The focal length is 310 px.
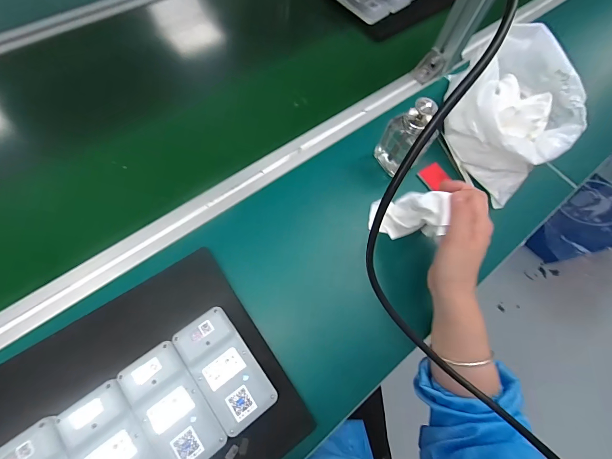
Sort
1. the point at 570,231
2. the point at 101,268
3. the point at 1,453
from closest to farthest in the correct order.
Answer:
the point at 1,453 < the point at 101,268 < the point at 570,231

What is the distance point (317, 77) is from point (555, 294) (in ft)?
3.82

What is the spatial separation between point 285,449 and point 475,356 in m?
0.23

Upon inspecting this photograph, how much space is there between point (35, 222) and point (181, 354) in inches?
21.48

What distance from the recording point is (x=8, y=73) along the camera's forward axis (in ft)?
1.74

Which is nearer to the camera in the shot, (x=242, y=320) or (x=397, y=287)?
(x=242, y=320)

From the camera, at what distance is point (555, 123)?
0.44 m

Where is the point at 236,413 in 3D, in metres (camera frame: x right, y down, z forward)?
(-0.072, 0.191, 0.319)

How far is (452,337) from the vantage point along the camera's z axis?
341mm

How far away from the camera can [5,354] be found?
0.34 metres

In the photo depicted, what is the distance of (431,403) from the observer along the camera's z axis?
351mm

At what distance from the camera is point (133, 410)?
311 mm

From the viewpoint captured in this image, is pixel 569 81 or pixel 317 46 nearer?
pixel 569 81

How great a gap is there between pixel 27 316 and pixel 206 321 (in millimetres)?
214

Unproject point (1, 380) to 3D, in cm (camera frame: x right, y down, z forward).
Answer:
(-32.0, 15.9, 32.4)

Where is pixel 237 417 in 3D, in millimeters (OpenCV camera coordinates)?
(-71, 193, 318)

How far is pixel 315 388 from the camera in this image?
35.8 cm

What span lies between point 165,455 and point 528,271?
1.39m

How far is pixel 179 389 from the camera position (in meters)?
0.32

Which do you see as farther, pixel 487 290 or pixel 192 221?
pixel 487 290

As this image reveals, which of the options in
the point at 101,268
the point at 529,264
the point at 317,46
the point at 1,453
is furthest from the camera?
the point at 529,264

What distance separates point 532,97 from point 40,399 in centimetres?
70.7

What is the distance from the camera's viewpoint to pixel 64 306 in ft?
1.21
